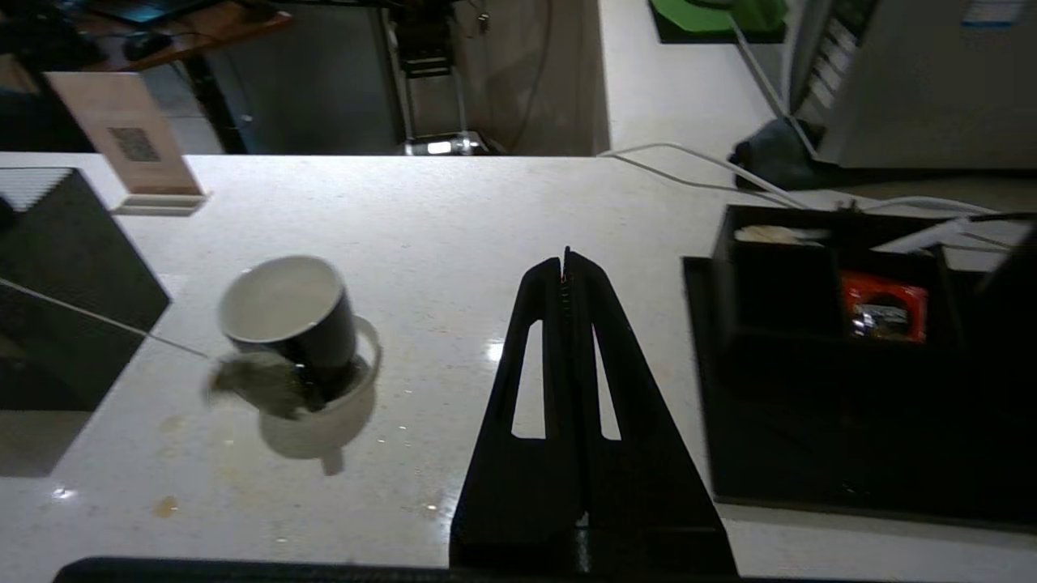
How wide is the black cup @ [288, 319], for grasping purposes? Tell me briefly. Best guess: 0.100 m.
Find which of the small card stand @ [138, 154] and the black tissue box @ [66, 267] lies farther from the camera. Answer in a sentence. The small card stand is further away.
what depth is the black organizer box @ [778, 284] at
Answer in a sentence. Its depth is about 0.411 m.
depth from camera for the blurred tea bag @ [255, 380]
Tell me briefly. Around 0.380 m.
